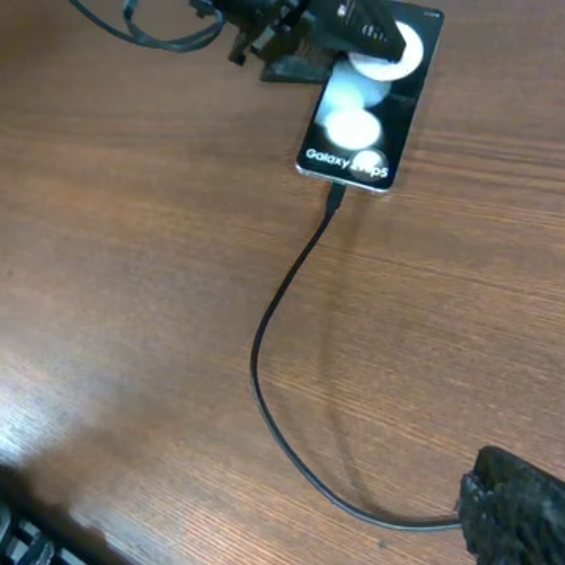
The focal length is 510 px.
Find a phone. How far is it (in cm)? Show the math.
Pixel: (363, 116)
Edges: (328, 78), (416, 106)
Apparent span = √((416 − 328)² + (106 − 78)²) = 92 px
Real span ≈ 7.5 cm
Depth = focal length × real span / apparent span = 510 × 7.5 / 92 = 41.6 cm
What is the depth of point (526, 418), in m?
0.27
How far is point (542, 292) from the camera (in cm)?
29.4
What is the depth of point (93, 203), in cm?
49.1
